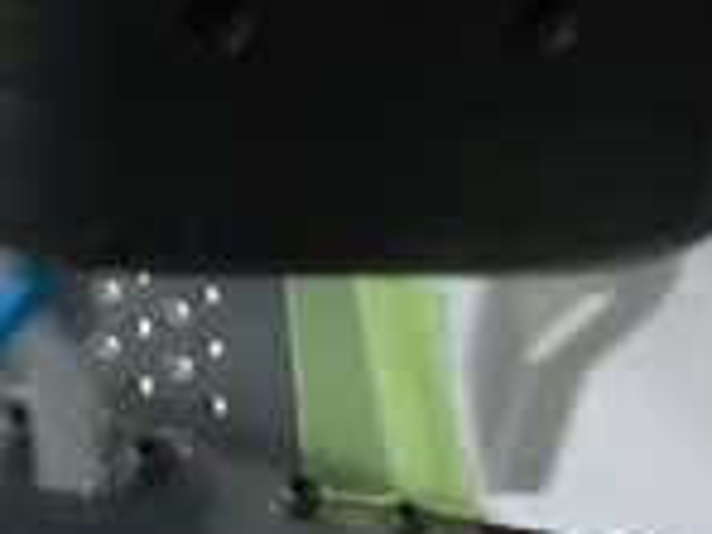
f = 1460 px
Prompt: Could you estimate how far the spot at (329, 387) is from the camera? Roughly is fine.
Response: 0.39 metres

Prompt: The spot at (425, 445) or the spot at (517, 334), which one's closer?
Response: The spot at (425, 445)

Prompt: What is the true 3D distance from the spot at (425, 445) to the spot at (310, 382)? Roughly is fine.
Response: 0.04 metres

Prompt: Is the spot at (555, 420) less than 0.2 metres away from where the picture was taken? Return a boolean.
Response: False

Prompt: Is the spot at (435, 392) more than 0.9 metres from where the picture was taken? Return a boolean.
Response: False

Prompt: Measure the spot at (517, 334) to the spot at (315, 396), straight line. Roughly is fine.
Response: 0.09 metres

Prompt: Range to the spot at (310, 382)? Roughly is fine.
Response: 0.38 metres

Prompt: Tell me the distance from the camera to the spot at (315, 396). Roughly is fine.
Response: 0.38 metres

